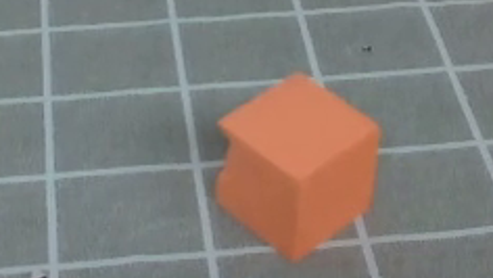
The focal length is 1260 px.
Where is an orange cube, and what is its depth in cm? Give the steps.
Location: (301, 166)
Endpoints: (232, 113), (360, 214)
Apparent size = √((360 - 232)² + (214 - 113)²) = 163 px
Physical size ≈ 5.4 cm
Depth = focal length · physical size / apparent size = 1260 · 5.4 / 163 = 41.7 cm
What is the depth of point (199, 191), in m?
0.423
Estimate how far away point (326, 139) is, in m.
0.389
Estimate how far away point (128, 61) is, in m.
0.477
